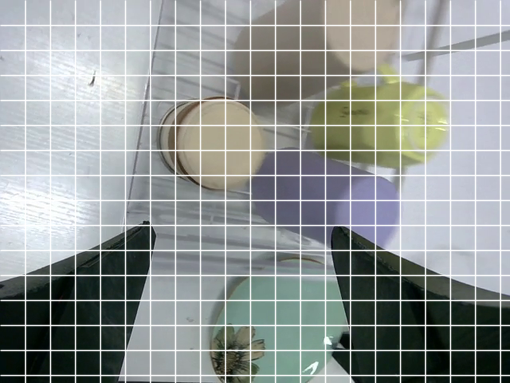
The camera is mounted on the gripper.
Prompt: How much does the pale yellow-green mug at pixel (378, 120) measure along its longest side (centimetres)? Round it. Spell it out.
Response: Twelve centimetres

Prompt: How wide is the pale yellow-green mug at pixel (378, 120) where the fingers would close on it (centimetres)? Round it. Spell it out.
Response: Nine centimetres

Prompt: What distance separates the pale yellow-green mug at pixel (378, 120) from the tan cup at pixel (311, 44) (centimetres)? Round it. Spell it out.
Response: Nine centimetres

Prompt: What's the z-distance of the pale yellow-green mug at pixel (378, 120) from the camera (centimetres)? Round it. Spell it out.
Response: Twenty-six centimetres

